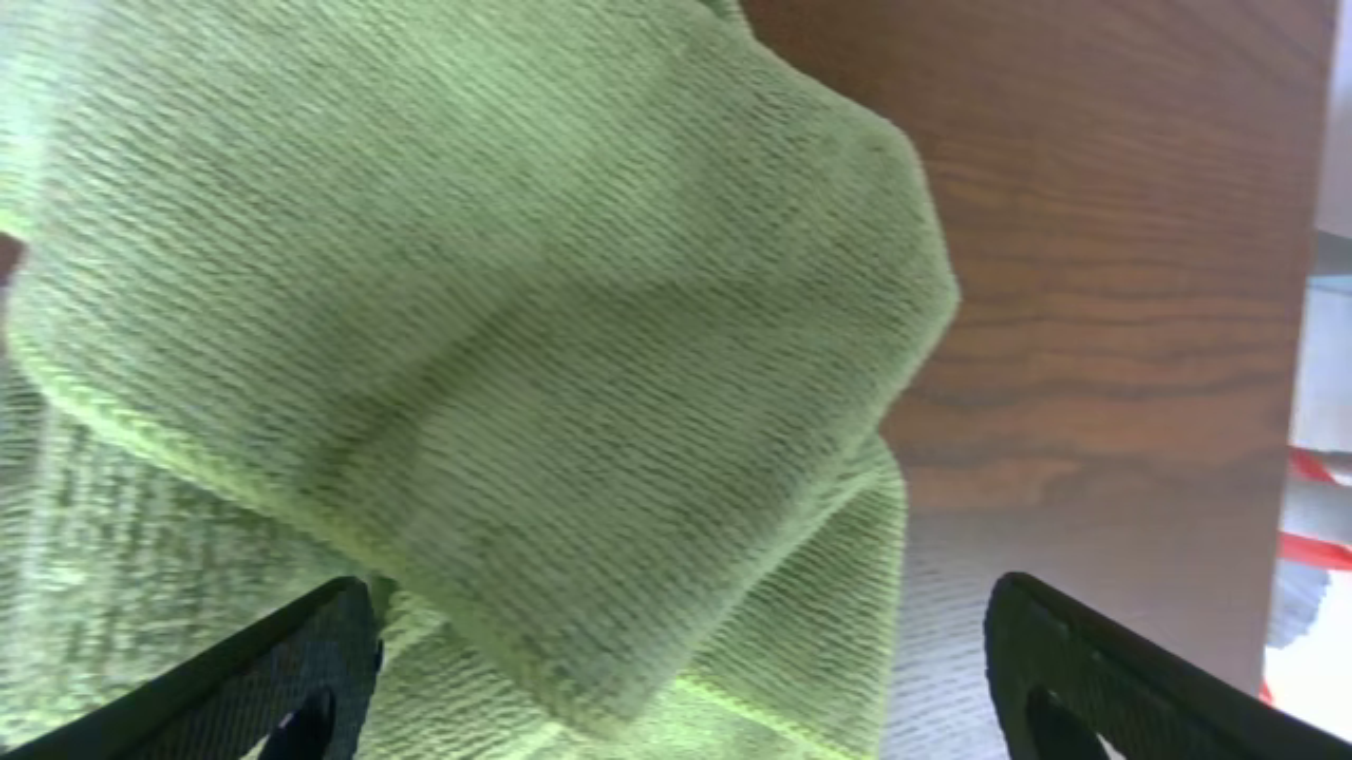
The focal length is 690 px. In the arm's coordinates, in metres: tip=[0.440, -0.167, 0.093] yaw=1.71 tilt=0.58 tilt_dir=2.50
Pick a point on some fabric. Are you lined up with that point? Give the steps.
Fabric: pixel (486, 294)
Going straight down, the gripper lands at: (654, 616)
Offset right in the picture ≈ -0.021 m
Offset up in the picture ≈ 0.047 m
Picture right, in the arm's axes = (cos(yaw), sin(yaw)) = (cos(1.71), sin(1.71)) = (-0.139, 0.990)
Picture up, in the arm's axes = (-sin(yaw), cos(yaw)) = (-0.990, -0.139)
Move = offset right × picture right + offset up × picture up = -0.021 × (-0.139, 0.990) + 0.047 × (-0.990, -0.139) = (-0.044, -0.027) m
Target = tip + move = (0.440, -0.167) + (-0.044, -0.027) = (0.396, -0.194) m
Distance to move = √((-0.044)² + (-0.027)²) = 0.052 m
Lined up (within 0.02 m)? 0.052 ≥ 0.02, so no
